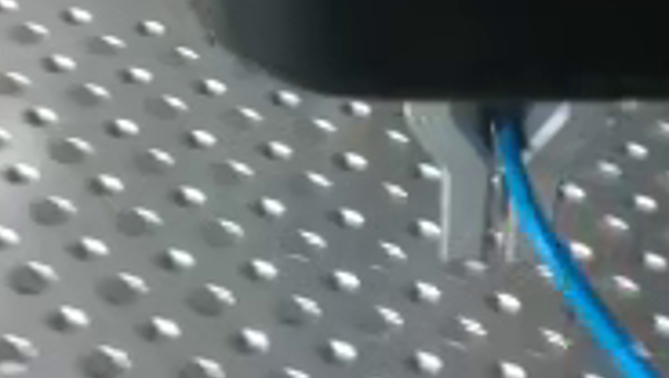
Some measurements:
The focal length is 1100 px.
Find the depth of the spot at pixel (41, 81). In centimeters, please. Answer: ~29.9 centimeters
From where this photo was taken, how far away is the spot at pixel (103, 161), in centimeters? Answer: ~28.3 centimeters
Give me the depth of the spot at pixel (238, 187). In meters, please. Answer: ~0.283 meters
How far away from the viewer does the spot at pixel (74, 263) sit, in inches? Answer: ~10.3 inches
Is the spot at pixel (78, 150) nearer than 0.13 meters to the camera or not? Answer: No
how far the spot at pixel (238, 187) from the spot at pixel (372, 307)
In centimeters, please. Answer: ~4.8 centimeters
